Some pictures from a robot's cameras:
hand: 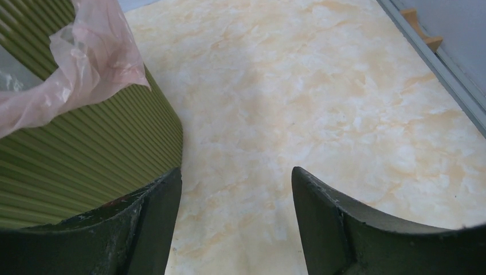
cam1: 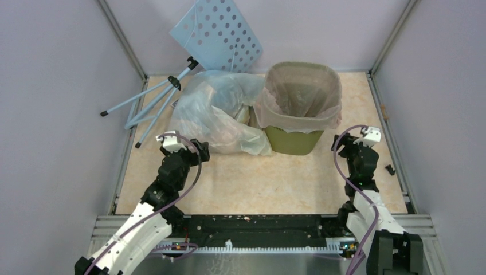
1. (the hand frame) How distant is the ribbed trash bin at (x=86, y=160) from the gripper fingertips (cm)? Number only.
9.4
